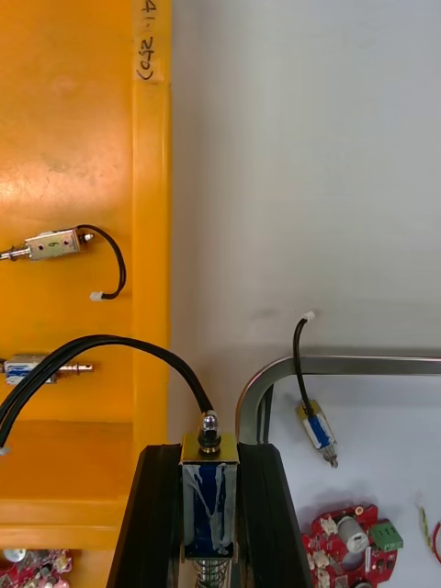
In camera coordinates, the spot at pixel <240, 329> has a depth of 0.239 m.
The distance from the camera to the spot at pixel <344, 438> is 0.253 m.
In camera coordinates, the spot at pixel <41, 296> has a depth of 0.230 m.
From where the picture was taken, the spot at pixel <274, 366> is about 0.212 m away.
